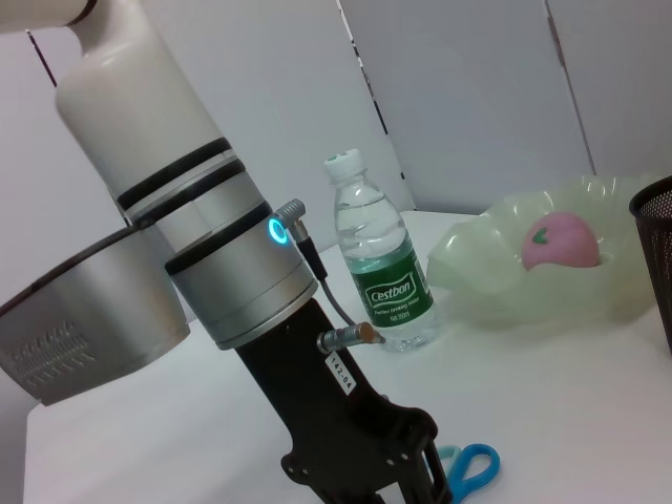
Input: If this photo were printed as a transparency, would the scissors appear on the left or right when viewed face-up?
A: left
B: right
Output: B
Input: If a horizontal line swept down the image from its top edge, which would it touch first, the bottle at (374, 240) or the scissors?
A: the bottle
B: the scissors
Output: A
